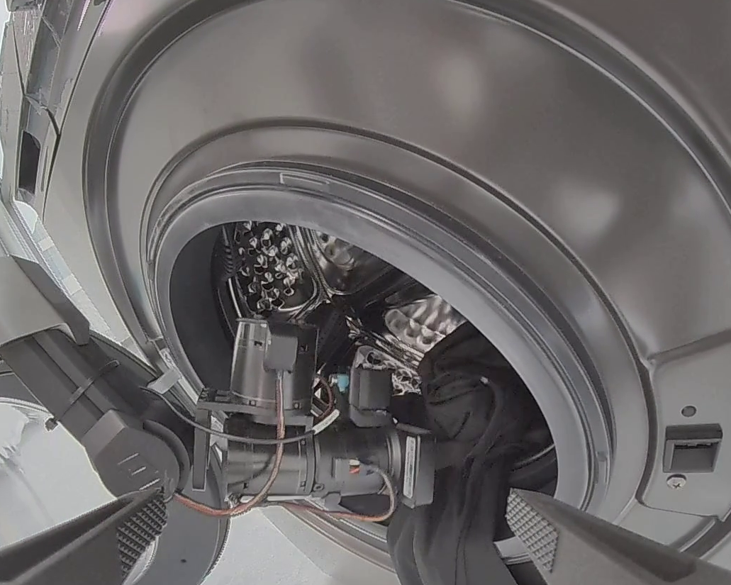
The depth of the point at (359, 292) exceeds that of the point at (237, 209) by 41.6 centimeters.
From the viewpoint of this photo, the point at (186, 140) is 15.3 centimeters away.
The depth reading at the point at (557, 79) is 7.7 centimeters.
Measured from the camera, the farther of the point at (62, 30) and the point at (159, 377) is the point at (159, 377).
